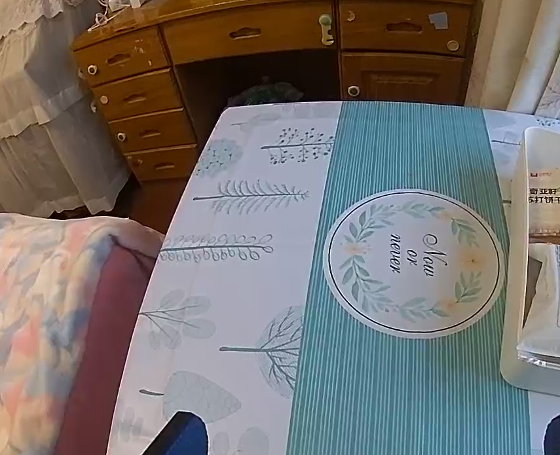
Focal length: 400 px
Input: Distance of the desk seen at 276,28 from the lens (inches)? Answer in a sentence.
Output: The range from the camera to the desk seen at 276,28 is 38.9 inches.
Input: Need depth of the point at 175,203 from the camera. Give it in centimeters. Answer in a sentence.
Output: The z-distance from the camera to the point at 175,203 is 147.8 centimeters.
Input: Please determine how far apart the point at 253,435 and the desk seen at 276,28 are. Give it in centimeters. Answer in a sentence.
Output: Taking depth into account, the point at 253,435 and the desk seen at 276,28 are 96.8 centimeters apart.
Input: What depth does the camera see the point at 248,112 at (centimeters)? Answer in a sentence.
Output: The camera sees the point at 248,112 at a depth of 67.3 centimeters.
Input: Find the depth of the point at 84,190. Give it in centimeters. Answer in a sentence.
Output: In this image, the depth of the point at 84,190 is roughly 143.1 centimeters.
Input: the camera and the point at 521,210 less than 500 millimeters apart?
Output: Yes
